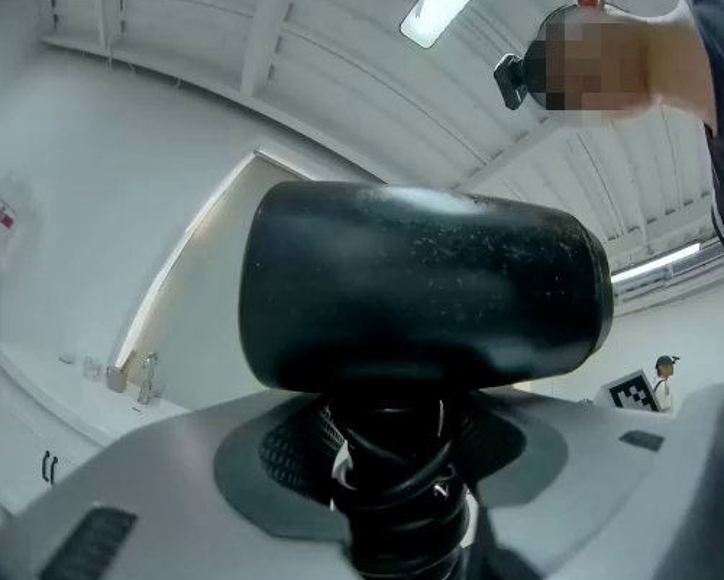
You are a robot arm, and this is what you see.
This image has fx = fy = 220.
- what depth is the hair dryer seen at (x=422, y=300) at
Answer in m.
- Around 0.065 m
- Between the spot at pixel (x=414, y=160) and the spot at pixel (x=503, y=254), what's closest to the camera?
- The spot at pixel (x=503, y=254)
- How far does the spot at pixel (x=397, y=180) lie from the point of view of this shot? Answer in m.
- Around 1.783 m
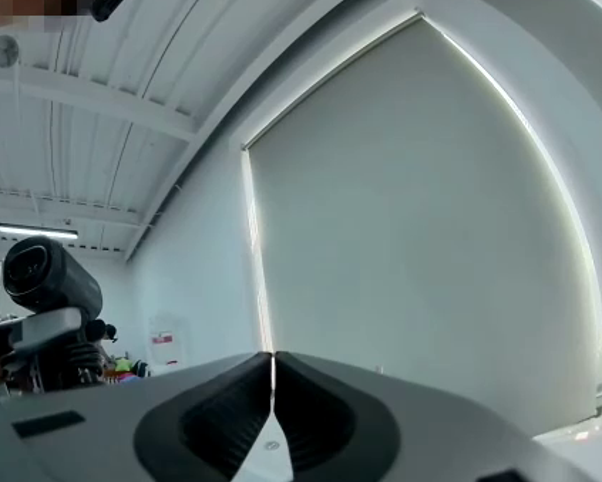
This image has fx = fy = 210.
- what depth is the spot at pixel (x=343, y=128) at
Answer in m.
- Around 1.226 m
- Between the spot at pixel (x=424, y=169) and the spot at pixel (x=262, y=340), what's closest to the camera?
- The spot at pixel (x=424, y=169)
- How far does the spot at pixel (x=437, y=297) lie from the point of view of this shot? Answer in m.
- Around 0.839 m
